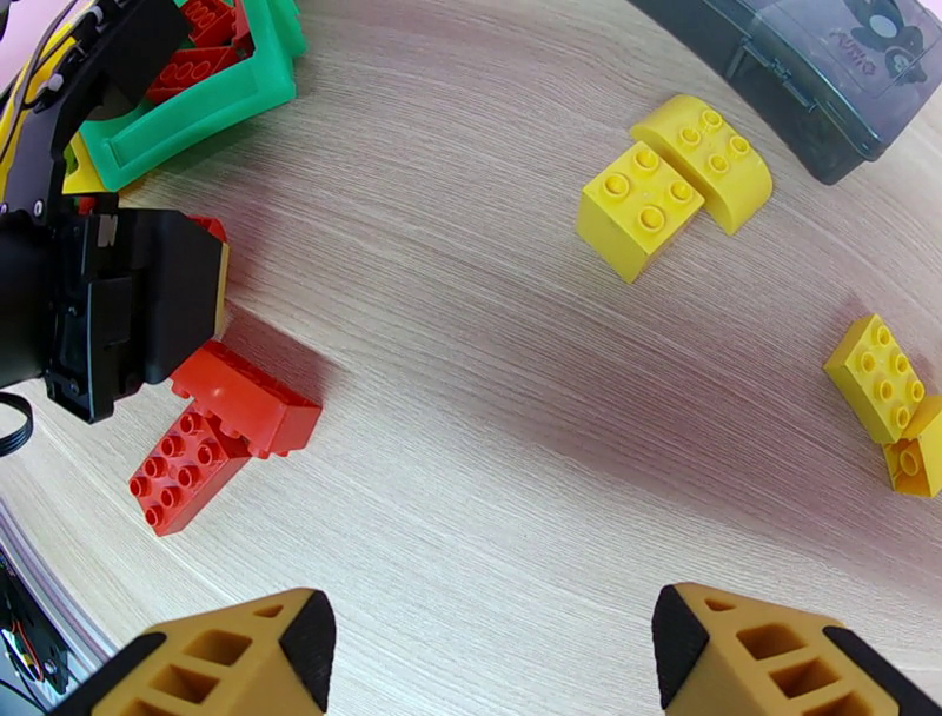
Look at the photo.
the grey tray near (811,70) distance from viewpoint:
13.2 cm
the grey tray near (811,70) left/right of gripper:
Right
the grey tray near (811,70) vertical displacement from TCP boresight, wrist camera:
Up: 13.1 cm
